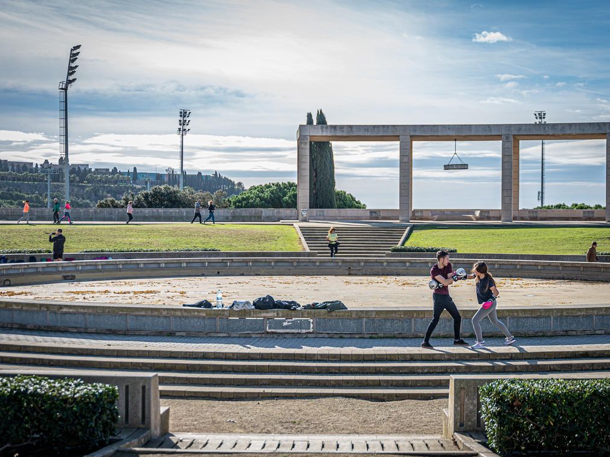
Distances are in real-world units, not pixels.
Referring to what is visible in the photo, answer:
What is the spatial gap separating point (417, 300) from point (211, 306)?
19.4 ft

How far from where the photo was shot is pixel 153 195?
188 ft

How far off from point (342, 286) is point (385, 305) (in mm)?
5011

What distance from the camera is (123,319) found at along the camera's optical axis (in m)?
13.1

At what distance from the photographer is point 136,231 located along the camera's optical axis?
118 feet

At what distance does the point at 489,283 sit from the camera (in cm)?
1135

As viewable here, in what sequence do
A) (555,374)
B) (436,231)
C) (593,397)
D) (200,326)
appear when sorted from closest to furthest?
(593,397), (555,374), (200,326), (436,231)

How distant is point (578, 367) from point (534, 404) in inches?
188

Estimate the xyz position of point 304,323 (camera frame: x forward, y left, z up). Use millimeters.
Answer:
(12758, 5, -1895)

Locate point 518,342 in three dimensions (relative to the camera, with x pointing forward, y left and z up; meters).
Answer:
(12.28, -4.11, -2.19)

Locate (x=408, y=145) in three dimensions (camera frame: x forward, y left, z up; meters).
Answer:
(44.05, -7.15, 5.73)

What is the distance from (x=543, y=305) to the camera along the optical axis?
1434 centimetres

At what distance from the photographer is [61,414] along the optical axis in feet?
21.6

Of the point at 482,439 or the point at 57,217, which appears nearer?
the point at 482,439

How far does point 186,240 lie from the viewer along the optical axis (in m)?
32.7

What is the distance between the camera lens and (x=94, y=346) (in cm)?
1165

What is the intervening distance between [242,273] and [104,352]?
13.7 m

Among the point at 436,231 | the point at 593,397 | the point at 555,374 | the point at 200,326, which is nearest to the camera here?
the point at 593,397

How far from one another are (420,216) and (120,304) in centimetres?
3799

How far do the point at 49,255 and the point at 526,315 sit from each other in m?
20.3

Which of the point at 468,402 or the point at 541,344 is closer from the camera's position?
the point at 468,402

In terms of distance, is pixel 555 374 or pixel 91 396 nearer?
pixel 91 396

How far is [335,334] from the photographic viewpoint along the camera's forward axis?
1275cm
